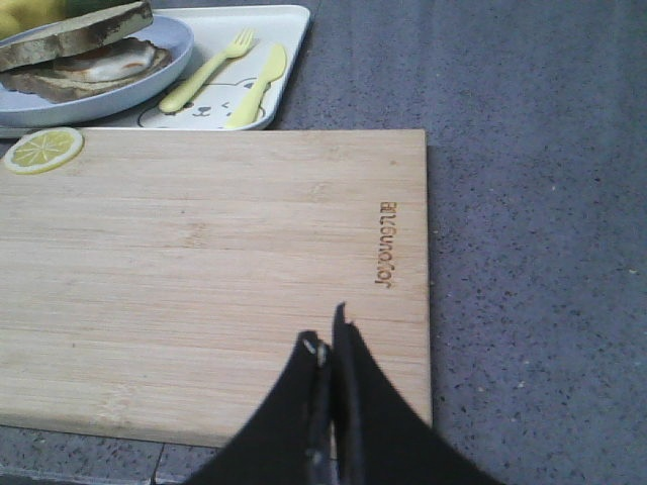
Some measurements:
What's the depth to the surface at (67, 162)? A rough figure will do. The depth of the surface at (67, 162) is 38 cm.
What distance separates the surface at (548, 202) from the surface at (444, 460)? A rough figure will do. The 3D distance between the surface at (548, 202) and the surface at (444, 460) comes to 30 cm.
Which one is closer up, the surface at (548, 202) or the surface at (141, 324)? Depth-wise, of the surface at (548, 202) and the surface at (141, 324), the nearer is the surface at (141, 324).
